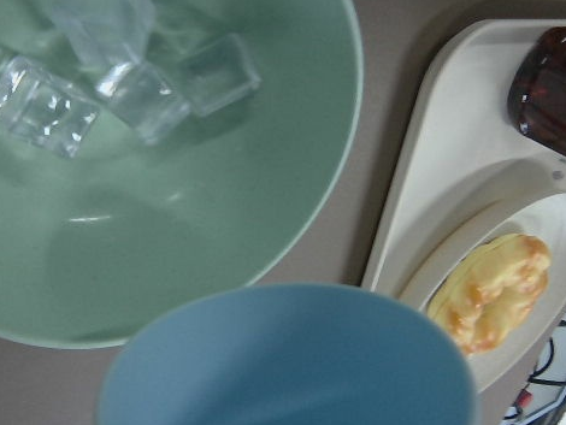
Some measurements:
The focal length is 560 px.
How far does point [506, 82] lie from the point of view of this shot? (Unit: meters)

Estimated at 0.305 m.

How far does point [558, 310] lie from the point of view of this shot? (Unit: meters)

Estimated at 0.475 m.

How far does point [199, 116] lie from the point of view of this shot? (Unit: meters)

Estimated at 0.206 m.

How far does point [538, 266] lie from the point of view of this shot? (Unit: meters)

Estimated at 0.366 m.

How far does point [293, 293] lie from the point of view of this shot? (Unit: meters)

Estimated at 0.163 m.

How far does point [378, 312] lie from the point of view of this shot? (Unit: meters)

Estimated at 0.159 m.

